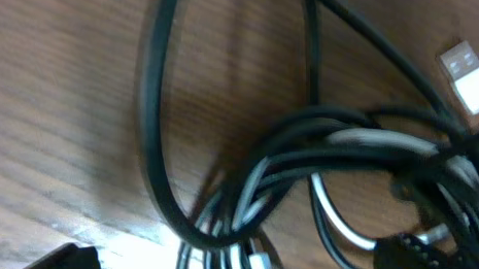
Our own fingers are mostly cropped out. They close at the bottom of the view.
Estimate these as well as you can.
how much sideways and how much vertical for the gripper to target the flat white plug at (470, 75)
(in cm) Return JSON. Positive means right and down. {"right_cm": 10.1, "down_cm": -3.5}
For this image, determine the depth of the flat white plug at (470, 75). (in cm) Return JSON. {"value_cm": 14.2}
